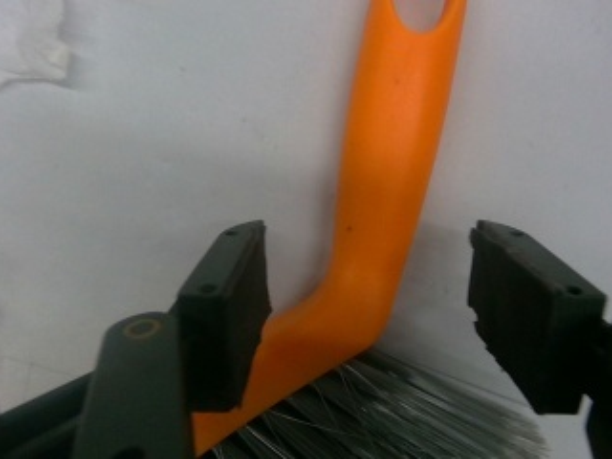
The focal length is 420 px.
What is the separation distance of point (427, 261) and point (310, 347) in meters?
0.042

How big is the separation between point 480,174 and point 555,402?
2.47 inches

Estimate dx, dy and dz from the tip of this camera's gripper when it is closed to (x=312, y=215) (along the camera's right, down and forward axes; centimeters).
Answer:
(-1.4, -1.0, 0.5)

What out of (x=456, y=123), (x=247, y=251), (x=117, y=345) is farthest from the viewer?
(x=456, y=123)

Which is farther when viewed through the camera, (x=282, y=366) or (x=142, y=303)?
(x=142, y=303)

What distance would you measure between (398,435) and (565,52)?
115 mm

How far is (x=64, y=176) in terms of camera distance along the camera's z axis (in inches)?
4.67

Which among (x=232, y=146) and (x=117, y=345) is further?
(x=232, y=146)

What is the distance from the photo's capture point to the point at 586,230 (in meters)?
0.113

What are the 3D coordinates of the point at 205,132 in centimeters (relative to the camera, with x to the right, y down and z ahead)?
(-2.7, -2.6, 11.5)

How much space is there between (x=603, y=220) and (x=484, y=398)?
0.062 m

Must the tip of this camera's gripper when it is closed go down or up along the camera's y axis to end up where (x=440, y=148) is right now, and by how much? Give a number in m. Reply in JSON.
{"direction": "up", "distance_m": 0.029}

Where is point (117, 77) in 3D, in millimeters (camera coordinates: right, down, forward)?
(-50, -41, 115)

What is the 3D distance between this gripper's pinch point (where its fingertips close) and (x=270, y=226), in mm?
27

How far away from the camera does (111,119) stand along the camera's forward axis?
116 millimetres

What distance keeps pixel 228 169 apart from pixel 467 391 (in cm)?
9.4

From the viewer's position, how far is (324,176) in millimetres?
115

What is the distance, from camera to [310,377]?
0.109 metres

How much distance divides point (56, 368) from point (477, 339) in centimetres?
12.4

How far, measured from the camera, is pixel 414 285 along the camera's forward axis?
0.117 metres

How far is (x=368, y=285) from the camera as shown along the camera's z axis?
103 mm

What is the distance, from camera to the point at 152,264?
0.396 ft

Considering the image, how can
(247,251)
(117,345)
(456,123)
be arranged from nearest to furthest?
(117,345) < (247,251) < (456,123)

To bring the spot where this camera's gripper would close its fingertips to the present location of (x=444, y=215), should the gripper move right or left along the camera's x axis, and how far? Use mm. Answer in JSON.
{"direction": "right", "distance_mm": 23}

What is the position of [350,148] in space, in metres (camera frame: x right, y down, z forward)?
(0.011, -0.020, 0.102)

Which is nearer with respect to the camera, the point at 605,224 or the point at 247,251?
the point at 247,251

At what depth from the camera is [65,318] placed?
12.4 cm
